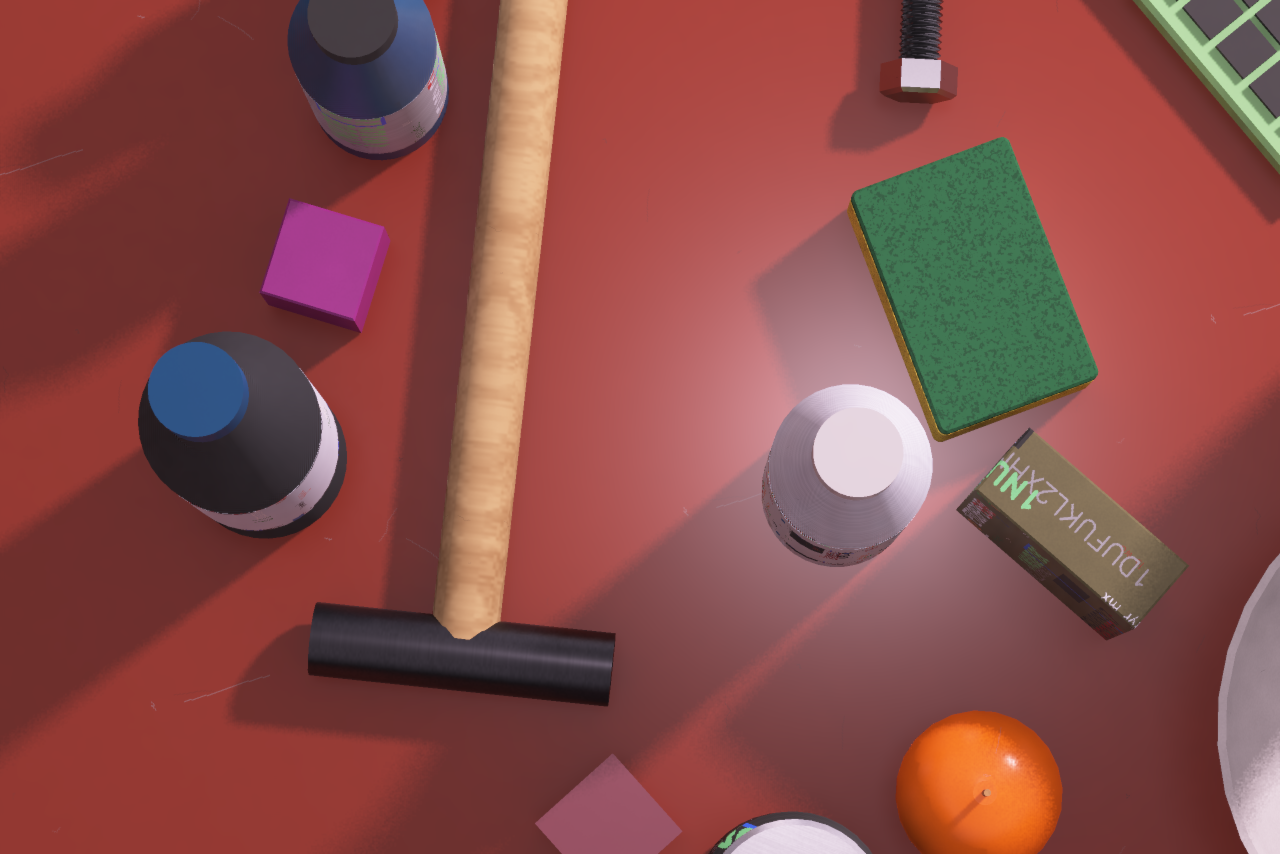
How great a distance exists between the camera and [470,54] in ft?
4.89

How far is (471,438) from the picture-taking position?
1.45 meters

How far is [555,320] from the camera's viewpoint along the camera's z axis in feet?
4.86

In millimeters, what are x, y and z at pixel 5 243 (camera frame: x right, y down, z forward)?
(-237, -68, 1485)

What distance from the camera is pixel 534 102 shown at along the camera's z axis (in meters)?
1.47

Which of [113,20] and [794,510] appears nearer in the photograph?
[794,510]

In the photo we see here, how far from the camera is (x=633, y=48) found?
1.49 m

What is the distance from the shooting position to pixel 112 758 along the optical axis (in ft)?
4.81

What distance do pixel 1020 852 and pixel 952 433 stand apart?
0.15 meters

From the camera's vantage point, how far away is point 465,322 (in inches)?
57.74

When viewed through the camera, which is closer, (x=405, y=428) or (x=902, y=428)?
(x=902, y=428)

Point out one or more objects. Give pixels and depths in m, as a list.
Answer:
- sponge (971, 289): 1.447 m
- box (1072, 537): 1.385 m

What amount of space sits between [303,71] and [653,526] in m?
0.22

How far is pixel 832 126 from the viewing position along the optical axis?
148.9 cm

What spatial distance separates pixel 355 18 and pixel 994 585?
32.5 cm

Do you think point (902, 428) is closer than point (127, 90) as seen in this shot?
Yes

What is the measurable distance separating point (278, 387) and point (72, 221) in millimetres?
204

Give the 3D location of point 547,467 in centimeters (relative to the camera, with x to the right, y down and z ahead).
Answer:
(-3.4, 1.5, 147.6)
